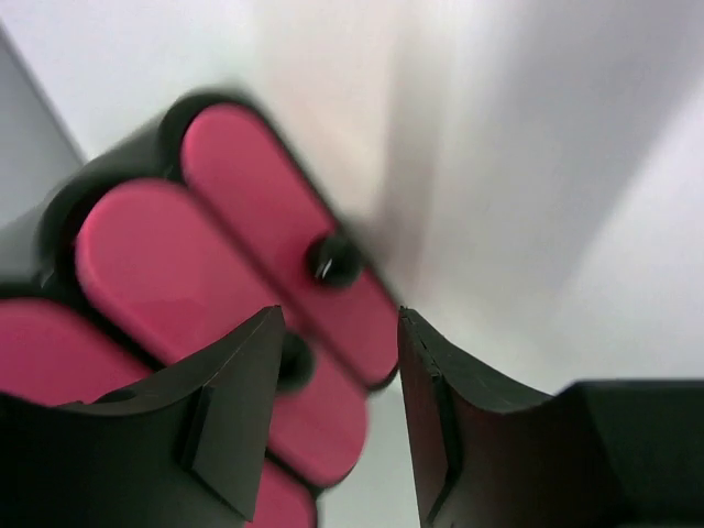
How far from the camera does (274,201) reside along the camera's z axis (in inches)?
7.99

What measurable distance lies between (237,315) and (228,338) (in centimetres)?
6.0

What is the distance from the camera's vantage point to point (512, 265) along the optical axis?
8.43 inches

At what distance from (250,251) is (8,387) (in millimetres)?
94

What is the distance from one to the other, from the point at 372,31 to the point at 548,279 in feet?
0.456

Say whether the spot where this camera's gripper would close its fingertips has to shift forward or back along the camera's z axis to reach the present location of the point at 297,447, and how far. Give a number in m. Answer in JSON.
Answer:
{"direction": "forward", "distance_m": 0.043}

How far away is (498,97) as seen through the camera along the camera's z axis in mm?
155

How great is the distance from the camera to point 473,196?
0.193m

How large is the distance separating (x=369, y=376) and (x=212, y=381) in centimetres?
17.0

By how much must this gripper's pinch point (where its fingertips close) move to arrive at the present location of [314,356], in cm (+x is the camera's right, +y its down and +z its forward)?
(-1.2, 2.3, 4.3)

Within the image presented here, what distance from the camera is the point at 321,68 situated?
179 millimetres

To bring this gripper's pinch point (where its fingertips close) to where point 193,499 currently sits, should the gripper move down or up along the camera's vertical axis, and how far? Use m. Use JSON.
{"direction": "down", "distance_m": 0.021}

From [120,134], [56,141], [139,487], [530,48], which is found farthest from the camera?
[56,141]

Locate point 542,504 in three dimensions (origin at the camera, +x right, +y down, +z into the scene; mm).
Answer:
(19, 25, 44)

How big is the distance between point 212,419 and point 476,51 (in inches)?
5.47

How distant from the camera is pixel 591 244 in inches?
7.22

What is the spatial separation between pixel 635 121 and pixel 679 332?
11.3cm

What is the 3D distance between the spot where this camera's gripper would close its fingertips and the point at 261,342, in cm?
3.5

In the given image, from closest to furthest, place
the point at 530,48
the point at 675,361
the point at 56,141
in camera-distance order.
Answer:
the point at 530,48
the point at 675,361
the point at 56,141

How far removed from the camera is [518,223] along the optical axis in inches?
7.61

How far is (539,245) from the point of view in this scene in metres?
0.197

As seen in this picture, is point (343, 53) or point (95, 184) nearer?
point (95, 184)

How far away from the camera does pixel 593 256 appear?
18.8 cm

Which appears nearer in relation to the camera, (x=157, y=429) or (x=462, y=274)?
(x=157, y=429)

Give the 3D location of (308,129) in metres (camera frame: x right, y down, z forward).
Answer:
(-0.023, -0.065, 0.208)

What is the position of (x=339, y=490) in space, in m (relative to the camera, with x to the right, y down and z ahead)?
(-0.016, 0.219, 0.416)

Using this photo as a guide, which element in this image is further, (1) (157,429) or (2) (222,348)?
(2) (222,348)
